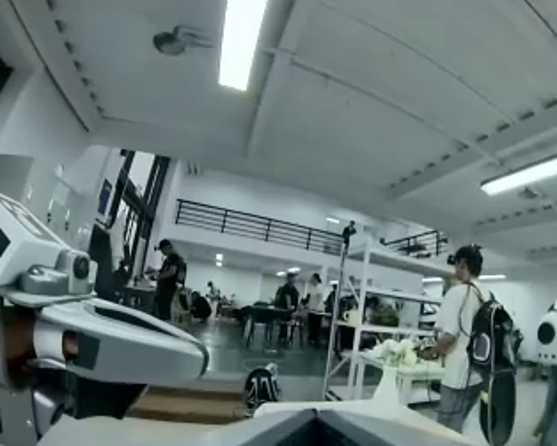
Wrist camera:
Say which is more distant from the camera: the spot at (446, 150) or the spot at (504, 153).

the spot at (446, 150)

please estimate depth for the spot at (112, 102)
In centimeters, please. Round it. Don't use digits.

two hundred sixty-one centimetres

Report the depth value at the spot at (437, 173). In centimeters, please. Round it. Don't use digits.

two hundred sixty-eight centimetres

